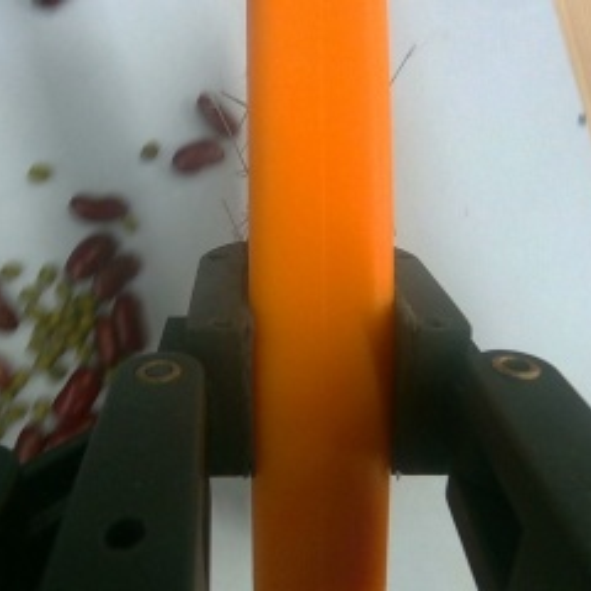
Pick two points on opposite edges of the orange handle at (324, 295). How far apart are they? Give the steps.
True size ≈ 1.8 cm
Endpoints: (249, 295), (392, 295)
Size in the image = 392 - 249 = 143 px
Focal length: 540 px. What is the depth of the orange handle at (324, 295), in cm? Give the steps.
Distance from the camera = focal length * true size / size in the image = 540 * 1.8 / 143 = 6.8 cm
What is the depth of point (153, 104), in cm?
15.9
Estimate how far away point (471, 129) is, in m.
0.214
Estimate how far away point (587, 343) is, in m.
0.236
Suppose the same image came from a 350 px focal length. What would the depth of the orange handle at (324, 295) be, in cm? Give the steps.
Distance from the camera = focal length * true size / size in the image = 350 * 1.8 / 143 = 4.4 cm
